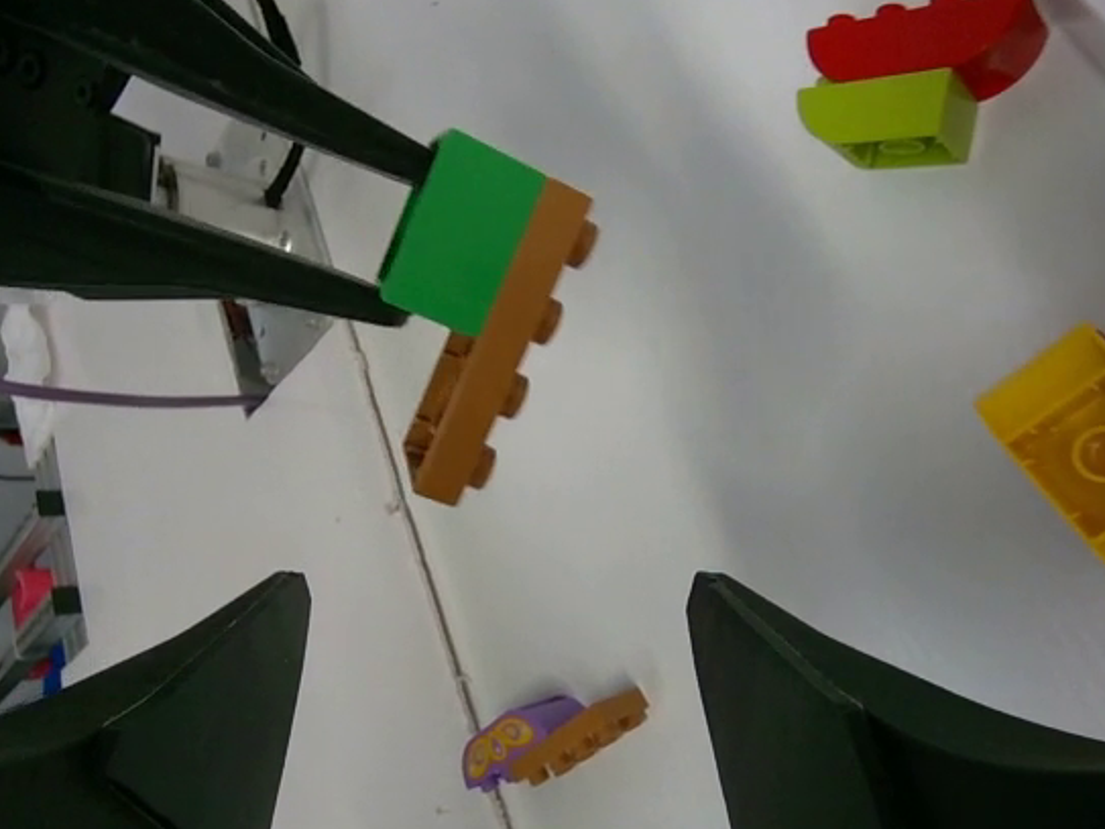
Q: In a left-right flipped copy of this picture, which side would the green lego seen at (892, 121) be on relative to the small green studded plastic brick seen at (462, 223), right or left?
A: left
Q: If this photo were rotated a quarter turn counterclockwise, would the small green studded plastic brick seen at (462, 223) end up above or below the green lego seen at (892, 121)?
A: below
